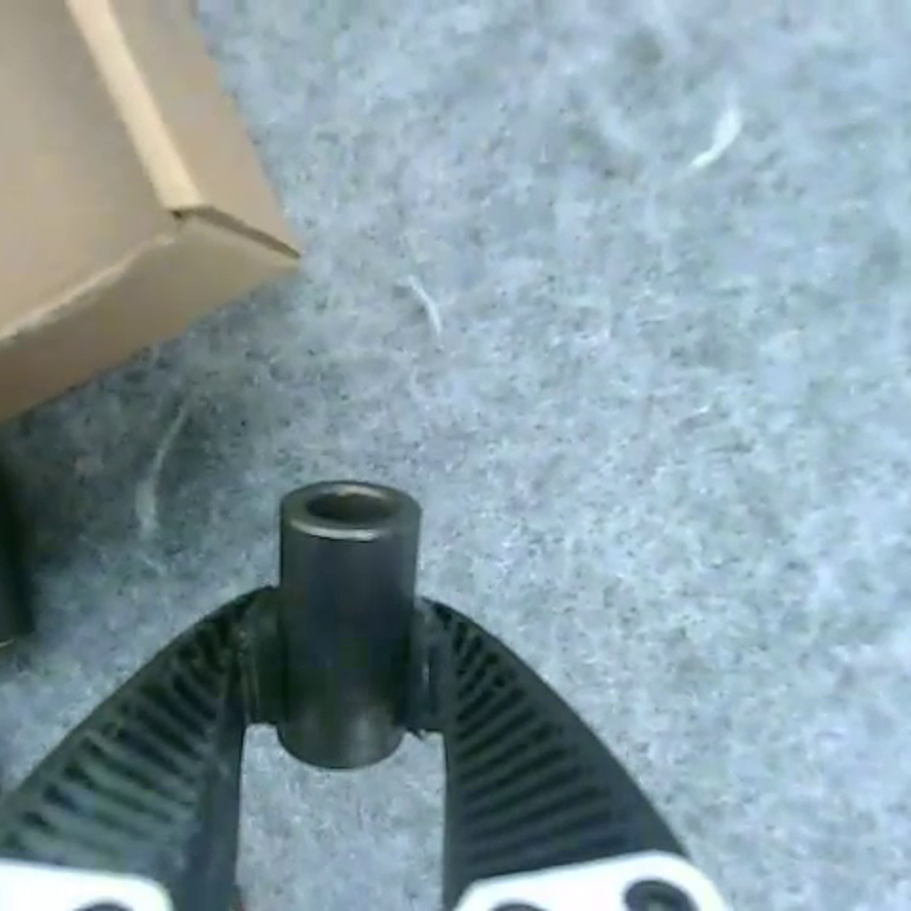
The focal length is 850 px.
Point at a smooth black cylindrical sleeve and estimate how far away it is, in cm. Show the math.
Position in the image: (350, 536)
Edge pixels: (344, 768), (351, 483)
Size in the image = sqrt((351 - 344)**2 + (768 - 483)**2) = 285 px
True size ~ 3.9 cm
Depth = focal length * true size / size in the image = 850 * 3.9 / 285 = 11.6 cm
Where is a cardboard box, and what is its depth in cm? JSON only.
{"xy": [29, 190], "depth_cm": 16.1}
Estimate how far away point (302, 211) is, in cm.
15.5
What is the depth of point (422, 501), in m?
0.157
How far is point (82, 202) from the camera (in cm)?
15.9
